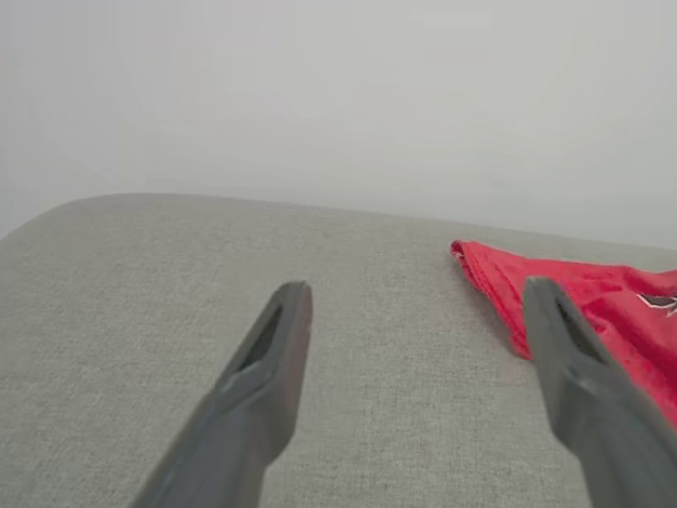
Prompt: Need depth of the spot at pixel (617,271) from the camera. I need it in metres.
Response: roughly 0.383 m

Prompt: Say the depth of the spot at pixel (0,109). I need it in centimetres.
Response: roughly 60.4 cm

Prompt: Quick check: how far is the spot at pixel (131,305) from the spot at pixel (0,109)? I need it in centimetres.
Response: roughly 37.4 cm

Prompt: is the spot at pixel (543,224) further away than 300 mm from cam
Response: yep

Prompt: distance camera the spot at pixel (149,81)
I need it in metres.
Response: roughly 0.577 m

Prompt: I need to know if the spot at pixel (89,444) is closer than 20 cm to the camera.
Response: nope

